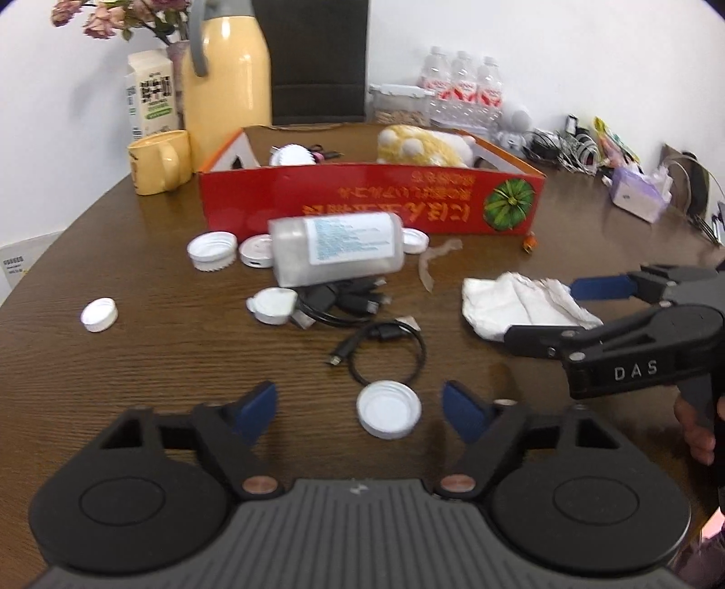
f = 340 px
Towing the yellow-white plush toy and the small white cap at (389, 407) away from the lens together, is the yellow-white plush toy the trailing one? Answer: no
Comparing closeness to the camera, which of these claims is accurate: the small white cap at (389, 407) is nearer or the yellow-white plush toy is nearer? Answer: the small white cap is nearer
